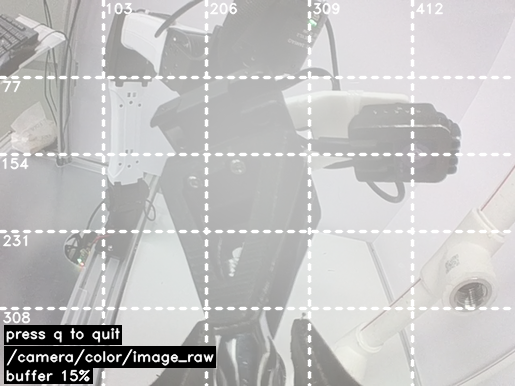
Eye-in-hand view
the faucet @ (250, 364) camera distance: 7.5 cm
